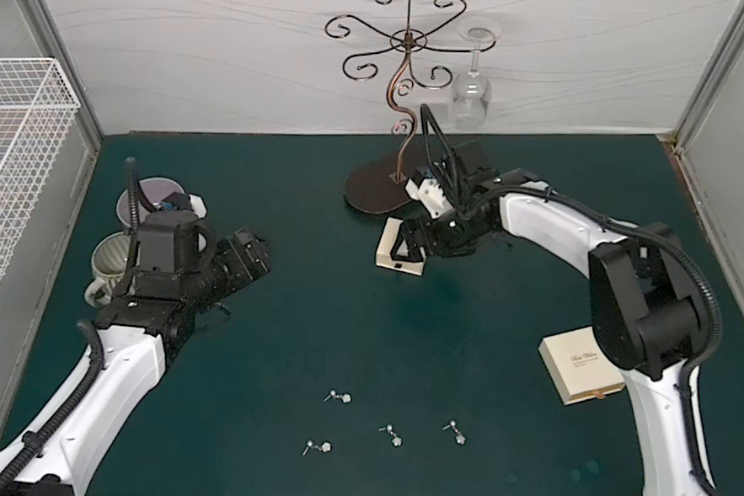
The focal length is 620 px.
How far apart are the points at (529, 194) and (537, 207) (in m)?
0.021
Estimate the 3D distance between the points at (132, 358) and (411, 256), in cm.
47.3
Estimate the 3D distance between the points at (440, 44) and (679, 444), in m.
0.611
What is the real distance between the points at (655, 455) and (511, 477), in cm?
24.3
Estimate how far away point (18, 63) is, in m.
0.775
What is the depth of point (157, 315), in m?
0.606
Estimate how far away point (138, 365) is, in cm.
55.2
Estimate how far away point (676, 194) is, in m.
1.175
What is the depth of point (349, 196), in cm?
113.2
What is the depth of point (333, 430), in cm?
87.2
